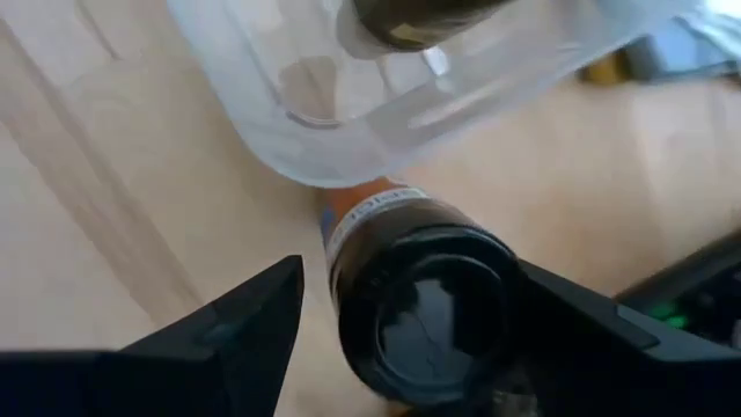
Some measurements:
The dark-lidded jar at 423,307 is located 0.03 meters from the end effector's fingertips.
